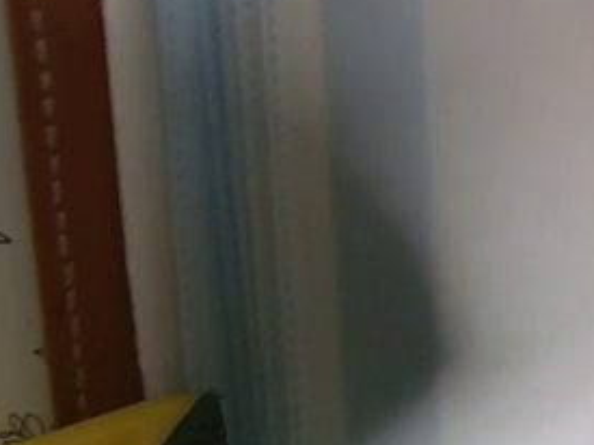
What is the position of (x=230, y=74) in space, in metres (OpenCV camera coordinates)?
(-0.007, -0.016, 0.093)

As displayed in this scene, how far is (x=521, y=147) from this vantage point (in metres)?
0.106

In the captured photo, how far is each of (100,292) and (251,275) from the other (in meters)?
0.018

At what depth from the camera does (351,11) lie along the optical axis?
0.309 ft

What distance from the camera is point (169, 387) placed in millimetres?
103

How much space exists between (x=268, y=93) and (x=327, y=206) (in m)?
0.015

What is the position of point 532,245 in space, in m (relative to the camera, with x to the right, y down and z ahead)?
(0.031, 0.003, 0.110)

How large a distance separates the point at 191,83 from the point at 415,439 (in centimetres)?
5.3

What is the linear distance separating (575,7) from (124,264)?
0.213 feet

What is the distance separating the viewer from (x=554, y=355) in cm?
11.5

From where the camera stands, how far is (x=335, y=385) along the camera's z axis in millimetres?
104

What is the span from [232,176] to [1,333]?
31 mm

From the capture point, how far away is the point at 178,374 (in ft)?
0.340

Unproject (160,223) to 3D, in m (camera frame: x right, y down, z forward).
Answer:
(-0.015, 0.000, 0.099)

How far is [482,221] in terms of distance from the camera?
4.18 inches

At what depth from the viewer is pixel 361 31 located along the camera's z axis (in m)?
0.095

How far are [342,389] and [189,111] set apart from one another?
1.50 inches

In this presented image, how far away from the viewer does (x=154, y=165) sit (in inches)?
3.85
